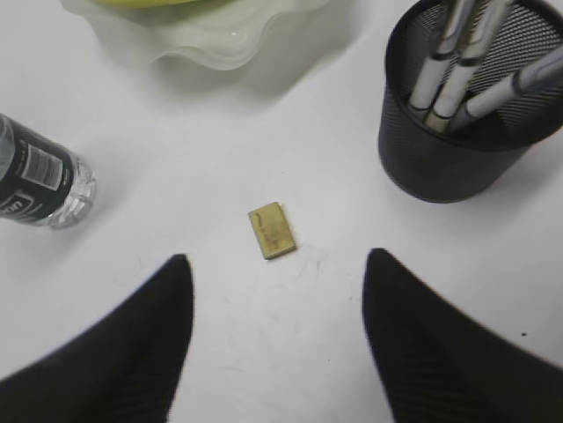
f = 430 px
Which side of the pen holder seen at <438, 167> do I nudge, right or left, so it ends up farther from the middle of the image?
left
If the robot kept only the left half of the image, would the bottle seen at <47, 184> still be visible?
yes
